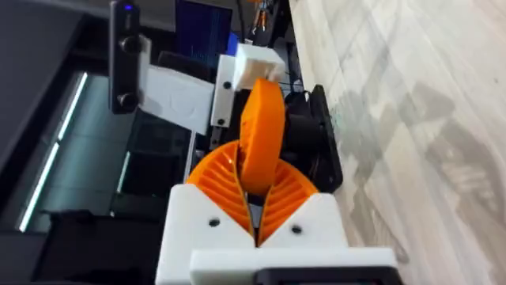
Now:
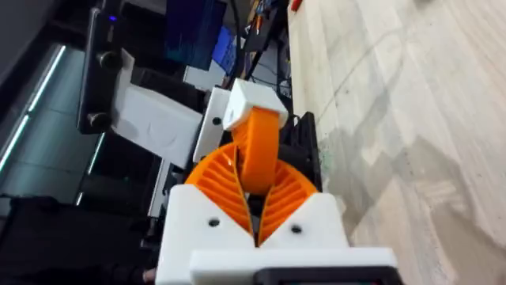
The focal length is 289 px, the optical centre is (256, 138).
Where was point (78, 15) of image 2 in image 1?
[95, 41]
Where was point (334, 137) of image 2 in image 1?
[343, 101]
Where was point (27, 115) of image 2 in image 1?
[56, 143]
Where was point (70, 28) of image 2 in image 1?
[91, 55]
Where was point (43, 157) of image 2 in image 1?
[75, 180]
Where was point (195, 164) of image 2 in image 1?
[212, 127]
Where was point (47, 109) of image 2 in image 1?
[75, 135]
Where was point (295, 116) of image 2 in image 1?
[306, 92]
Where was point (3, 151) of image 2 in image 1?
[38, 178]
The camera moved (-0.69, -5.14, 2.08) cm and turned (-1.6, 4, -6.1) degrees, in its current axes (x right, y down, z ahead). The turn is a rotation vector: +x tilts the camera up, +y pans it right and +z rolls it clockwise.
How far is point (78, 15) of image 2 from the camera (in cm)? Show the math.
In image 1: (95, 41)
Lens distortion: small
Without the rotation = (95, 41) rotated by (1.6, -4, 6.1) degrees = (78, 9)
Parallax in y = 9 - 15 = -6 px, too small to triangulate
Depth by eye ≈ 238.5 cm
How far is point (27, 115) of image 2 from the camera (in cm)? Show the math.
In image 1: (56, 143)
Lens distortion: small
Without the rotation = (56, 143) rotated by (1.6, -4, 6.1) degrees = (25, 111)
Parallax in y = 111 - 115 = -4 px, too small to triangulate
Depth by eye ≈ 340.3 cm
